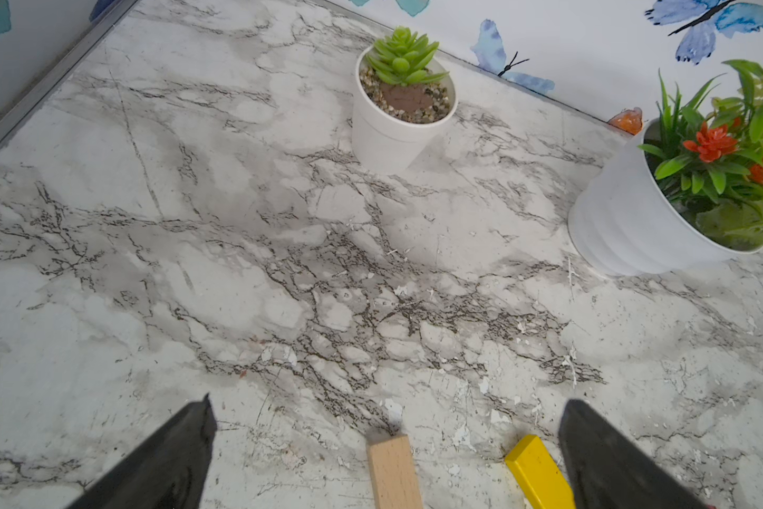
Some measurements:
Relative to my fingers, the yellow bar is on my right.
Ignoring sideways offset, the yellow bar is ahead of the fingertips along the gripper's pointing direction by 3.9in.
